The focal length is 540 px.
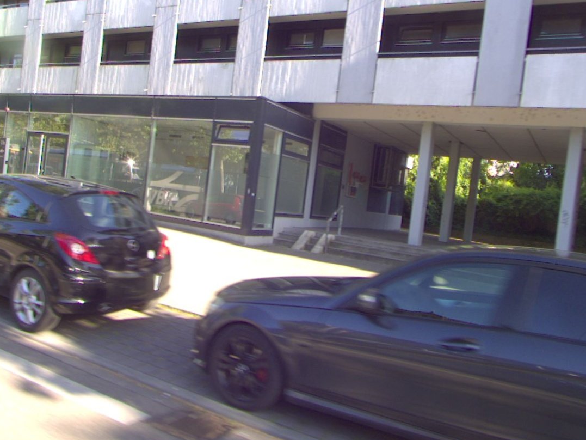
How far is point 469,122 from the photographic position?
16185 millimetres

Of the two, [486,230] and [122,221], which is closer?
[122,221]

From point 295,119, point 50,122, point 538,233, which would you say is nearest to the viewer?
point 295,119

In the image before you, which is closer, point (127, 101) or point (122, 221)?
point (122, 221)

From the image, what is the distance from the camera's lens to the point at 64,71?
74.1 feet

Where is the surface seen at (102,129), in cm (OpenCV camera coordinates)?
(-743, -340, 2040)

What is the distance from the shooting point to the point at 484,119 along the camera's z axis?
629 inches

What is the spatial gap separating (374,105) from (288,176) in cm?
1980

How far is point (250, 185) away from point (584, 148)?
11.3 m

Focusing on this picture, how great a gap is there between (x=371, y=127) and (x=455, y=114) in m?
3.68

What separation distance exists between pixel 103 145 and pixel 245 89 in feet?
21.3

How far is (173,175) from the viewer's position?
663 inches

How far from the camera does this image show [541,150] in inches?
780

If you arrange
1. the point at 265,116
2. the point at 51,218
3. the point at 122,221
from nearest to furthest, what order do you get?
the point at 51,218 → the point at 122,221 → the point at 265,116

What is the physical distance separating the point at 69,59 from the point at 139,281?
22162 mm

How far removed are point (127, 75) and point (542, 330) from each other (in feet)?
66.2

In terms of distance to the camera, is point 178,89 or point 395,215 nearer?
point 178,89

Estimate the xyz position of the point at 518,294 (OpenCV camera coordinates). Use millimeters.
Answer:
(1347, 429, 3328)

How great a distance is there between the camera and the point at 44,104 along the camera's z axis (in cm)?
1990

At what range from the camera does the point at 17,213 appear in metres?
5.63

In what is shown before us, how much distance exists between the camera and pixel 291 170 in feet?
119

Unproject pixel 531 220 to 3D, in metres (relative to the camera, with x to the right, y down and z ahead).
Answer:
(12.82, 0.03, 29.83)

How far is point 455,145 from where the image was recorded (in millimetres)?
20360
